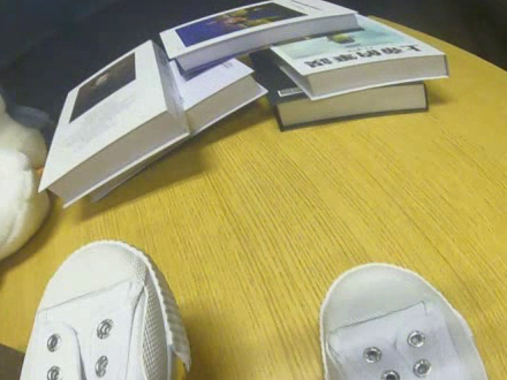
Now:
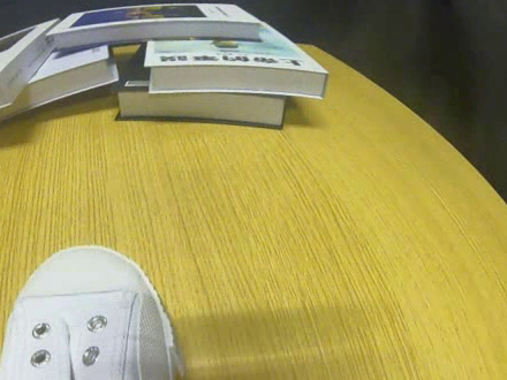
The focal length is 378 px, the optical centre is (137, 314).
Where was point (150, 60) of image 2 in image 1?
[299, 68]
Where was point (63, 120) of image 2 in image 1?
[227, 140]
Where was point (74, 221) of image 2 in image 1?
[316, 238]
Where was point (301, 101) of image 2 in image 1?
[431, 82]
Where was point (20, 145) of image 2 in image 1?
[201, 174]
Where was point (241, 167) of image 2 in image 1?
[425, 155]
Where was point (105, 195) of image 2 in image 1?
[329, 206]
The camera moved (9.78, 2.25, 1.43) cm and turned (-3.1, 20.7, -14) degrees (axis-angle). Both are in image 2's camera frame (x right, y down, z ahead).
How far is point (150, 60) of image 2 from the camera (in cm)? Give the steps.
In image 1: (299, 68)
Lens distortion: too large to triangulate
Estimated depth ≈ 27.8 cm
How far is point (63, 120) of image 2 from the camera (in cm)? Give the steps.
In image 1: (227, 140)
Lens distortion: too large to triangulate
Estimated depth ≈ 34.3 cm
